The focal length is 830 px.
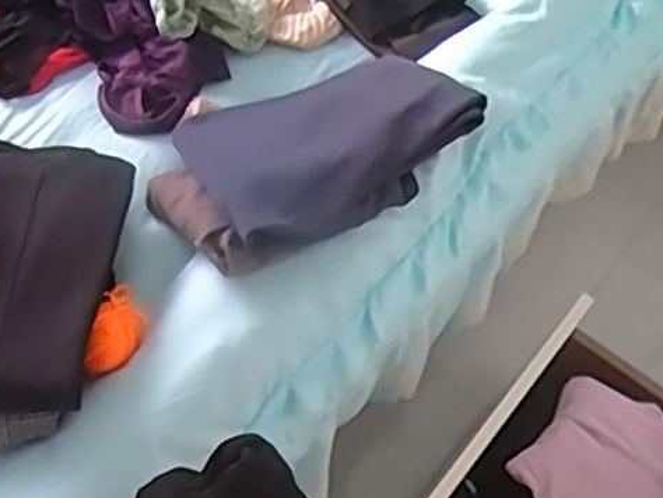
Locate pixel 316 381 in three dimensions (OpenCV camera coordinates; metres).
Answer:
(-0.020, 0.139, 0.888)

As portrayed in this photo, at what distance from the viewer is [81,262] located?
2.547ft

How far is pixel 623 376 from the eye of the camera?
1.266 meters

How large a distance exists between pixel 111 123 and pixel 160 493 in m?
0.548

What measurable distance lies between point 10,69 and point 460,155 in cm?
55.4

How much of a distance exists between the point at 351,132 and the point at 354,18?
0.252 meters

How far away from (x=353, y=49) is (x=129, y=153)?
329mm

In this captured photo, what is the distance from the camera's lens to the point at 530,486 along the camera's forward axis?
117.4 cm

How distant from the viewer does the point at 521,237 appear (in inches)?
51.36

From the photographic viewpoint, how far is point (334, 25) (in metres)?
1.092

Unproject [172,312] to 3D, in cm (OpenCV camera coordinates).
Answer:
(-16.0, 6.3, 81.5)

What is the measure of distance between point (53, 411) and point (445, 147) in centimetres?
53.6

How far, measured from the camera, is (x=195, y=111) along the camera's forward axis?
0.984 m

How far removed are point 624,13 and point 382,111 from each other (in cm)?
47.0

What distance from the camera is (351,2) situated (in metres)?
1.097

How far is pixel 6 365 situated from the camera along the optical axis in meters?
0.738

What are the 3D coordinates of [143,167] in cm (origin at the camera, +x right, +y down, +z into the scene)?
(-21.5, -9.3, 92.2)

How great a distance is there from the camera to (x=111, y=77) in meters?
0.977
